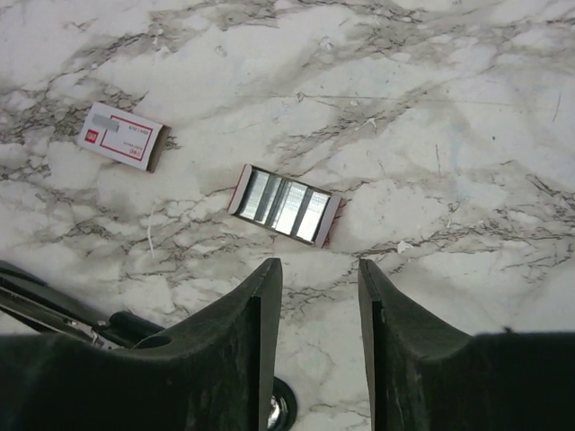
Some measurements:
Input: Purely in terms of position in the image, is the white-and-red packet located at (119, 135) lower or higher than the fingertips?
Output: higher
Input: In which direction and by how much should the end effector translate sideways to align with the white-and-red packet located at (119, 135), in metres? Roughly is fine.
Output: left 0.16 m
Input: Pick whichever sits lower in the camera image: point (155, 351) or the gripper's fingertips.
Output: point (155, 351)
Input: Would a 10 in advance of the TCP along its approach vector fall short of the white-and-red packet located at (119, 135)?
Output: no
